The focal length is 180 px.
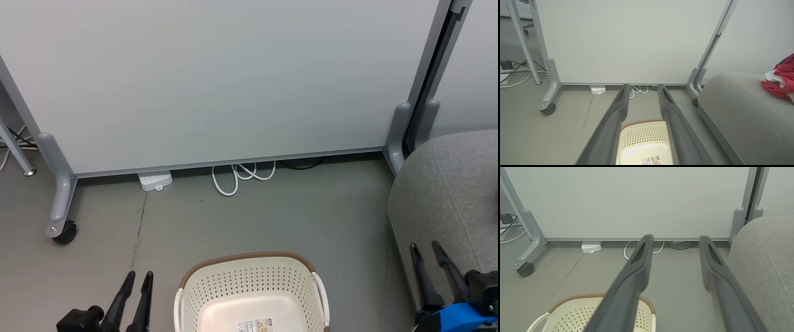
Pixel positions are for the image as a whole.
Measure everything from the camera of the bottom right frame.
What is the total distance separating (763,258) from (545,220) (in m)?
0.909

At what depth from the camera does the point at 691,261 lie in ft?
2.628

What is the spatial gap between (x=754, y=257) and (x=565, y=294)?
699 millimetres

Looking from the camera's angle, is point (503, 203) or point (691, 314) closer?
point (691, 314)

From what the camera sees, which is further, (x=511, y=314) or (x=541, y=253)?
(x=541, y=253)

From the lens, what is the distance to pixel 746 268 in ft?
1.202

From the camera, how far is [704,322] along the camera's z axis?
58.1 cm

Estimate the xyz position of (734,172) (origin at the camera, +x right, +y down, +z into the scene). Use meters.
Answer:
(0.320, -0.284, 0.572)

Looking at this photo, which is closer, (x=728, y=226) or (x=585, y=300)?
(x=585, y=300)

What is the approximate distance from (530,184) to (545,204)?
96 mm

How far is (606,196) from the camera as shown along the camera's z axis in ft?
2.408

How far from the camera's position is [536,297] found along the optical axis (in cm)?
76.2

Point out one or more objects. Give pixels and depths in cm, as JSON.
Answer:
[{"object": "seat", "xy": [781, 265], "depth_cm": 28.5}]

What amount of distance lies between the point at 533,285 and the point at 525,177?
0.444 m

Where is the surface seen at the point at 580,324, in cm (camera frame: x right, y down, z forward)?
(-20.0, 22.8, 58.8)

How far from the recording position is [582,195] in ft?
2.465

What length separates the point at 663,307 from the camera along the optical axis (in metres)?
0.645

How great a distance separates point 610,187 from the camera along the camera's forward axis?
27.76 inches
